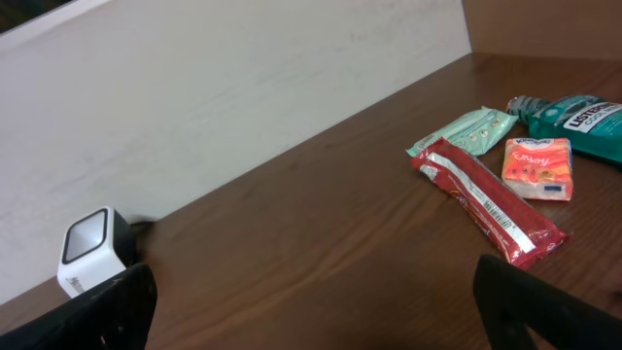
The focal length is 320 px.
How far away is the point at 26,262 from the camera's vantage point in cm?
57.0

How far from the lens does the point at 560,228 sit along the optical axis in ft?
0.837

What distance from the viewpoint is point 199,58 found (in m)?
0.520

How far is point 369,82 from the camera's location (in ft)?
2.009

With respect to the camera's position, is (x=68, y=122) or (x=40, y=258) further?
(x=40, y=258)

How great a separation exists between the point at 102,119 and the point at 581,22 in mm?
733

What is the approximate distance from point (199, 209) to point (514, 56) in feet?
2.030

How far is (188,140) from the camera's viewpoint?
1.852 feet

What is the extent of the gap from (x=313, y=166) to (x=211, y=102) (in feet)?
0.697

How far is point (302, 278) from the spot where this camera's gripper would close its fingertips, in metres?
0.246

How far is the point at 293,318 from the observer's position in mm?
295

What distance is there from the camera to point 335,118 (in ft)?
2.041

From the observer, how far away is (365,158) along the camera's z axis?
47.0 centimetres

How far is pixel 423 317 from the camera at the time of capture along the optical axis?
0.243 m

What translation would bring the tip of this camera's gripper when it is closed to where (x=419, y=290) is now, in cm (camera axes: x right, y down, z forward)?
(9.4, 6.3, 16.9)

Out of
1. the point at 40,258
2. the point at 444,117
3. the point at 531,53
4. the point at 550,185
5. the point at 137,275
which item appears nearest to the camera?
the point at 137,275

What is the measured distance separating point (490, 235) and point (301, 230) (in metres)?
0.209

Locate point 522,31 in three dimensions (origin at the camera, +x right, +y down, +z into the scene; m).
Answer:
(0.356, -0.236, 0.519)

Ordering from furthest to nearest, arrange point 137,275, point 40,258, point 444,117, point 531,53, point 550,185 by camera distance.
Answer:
point 40,258 > point 531,53 > point 444,117 > point 550,185 > point 137,275

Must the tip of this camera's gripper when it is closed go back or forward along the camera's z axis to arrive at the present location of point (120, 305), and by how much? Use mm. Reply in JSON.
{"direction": "back", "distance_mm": 19}

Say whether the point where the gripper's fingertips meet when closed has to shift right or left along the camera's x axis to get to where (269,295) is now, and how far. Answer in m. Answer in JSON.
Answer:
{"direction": "left", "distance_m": 0.040}

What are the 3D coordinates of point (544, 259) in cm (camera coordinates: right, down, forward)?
(18.2, 6.6, 24.1)

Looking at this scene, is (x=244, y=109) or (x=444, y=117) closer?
(x=444, y=117)

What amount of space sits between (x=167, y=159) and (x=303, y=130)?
25.6cm

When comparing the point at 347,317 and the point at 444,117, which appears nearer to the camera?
the point at 347,317

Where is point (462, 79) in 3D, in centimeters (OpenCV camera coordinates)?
(27.5, -16.8, 55.9)

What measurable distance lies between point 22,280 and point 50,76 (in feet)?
1.269
